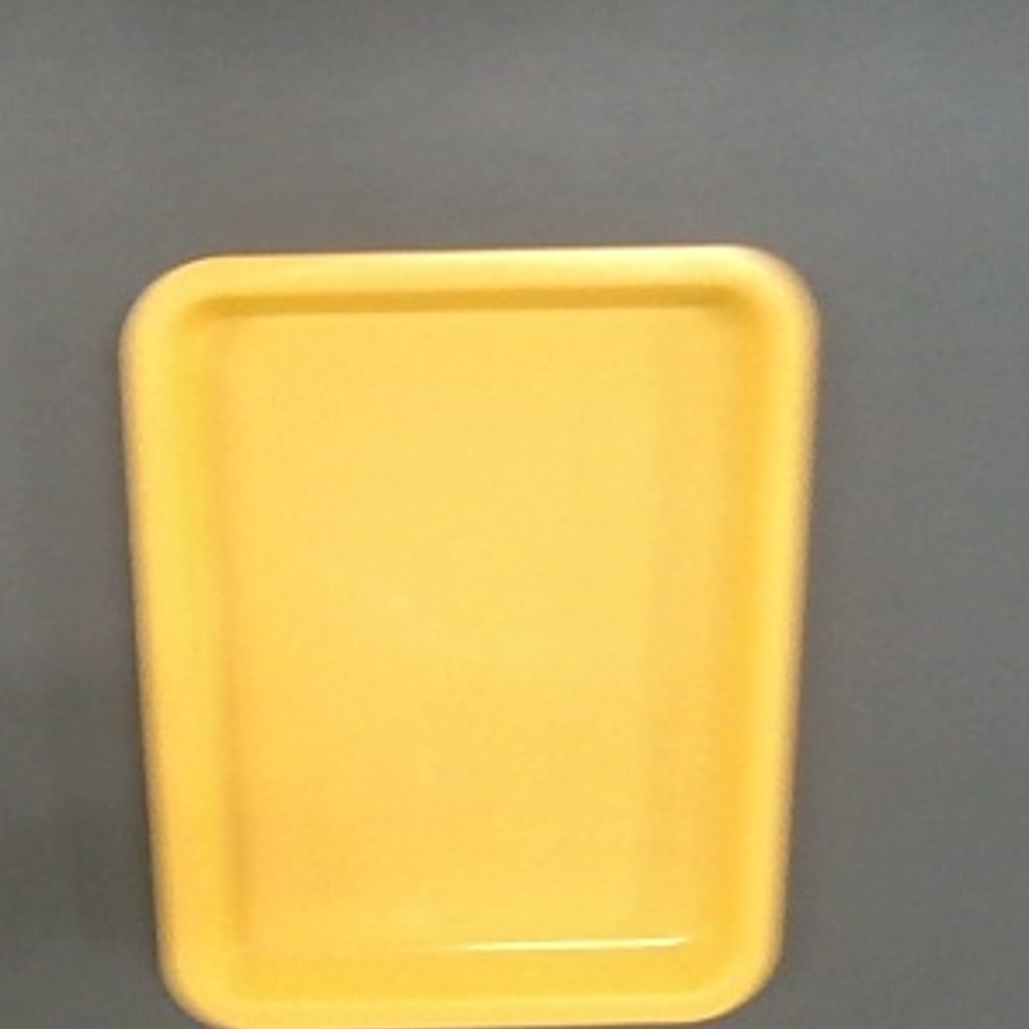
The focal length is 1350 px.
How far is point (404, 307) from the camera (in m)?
0.543
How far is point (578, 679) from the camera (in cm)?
58.4
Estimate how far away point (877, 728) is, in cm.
59.0
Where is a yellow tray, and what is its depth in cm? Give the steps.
Position in the image: (474, 505)
Endpoints: (466, 255), (483, 1023)
Size in pixels = √((483 − 466)² + (1023 − 255)²) = 768 px
Actual size ≈ 33.2 cm
Distance from the camera = focal length × actual size ÷ size in pixels = 1350 × 33.2 ÷ 768 = 58.4 cm
